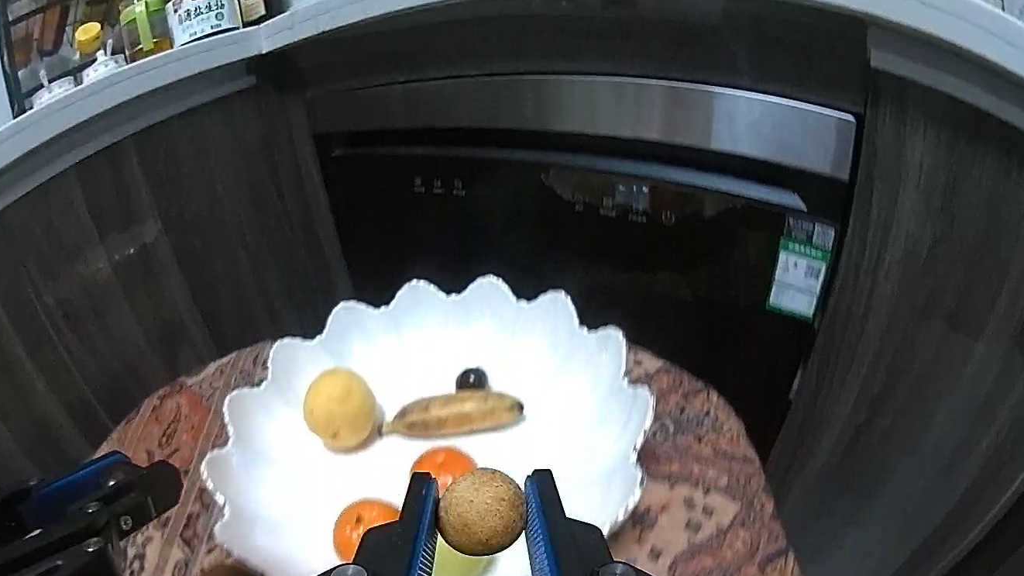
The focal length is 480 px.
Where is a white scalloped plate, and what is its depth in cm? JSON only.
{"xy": [276, 481], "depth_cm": 30.8}
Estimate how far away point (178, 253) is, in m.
0.49
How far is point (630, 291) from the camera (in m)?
0.44
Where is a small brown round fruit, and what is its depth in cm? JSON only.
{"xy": [482, 502], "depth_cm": 10.9}
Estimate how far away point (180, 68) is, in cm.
38.3
